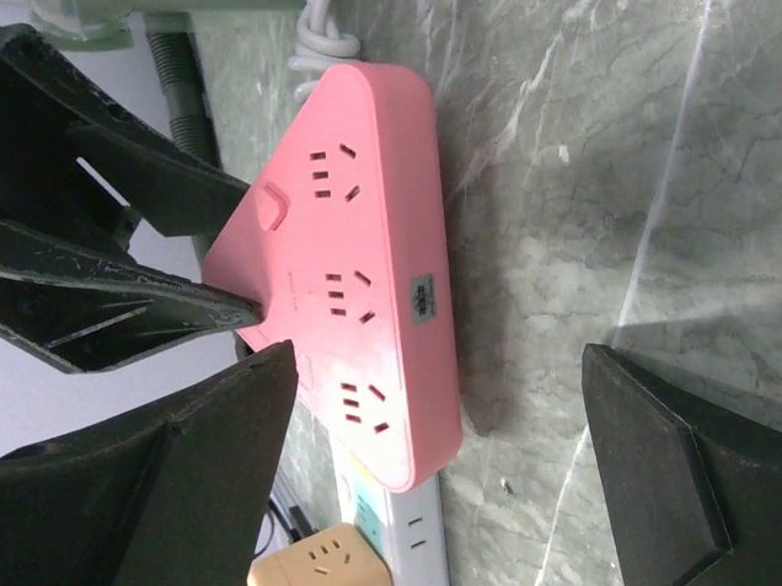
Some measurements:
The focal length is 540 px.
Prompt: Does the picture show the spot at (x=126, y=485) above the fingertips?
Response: no

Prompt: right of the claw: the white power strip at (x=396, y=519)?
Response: no

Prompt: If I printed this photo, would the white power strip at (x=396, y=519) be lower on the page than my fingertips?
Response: yes

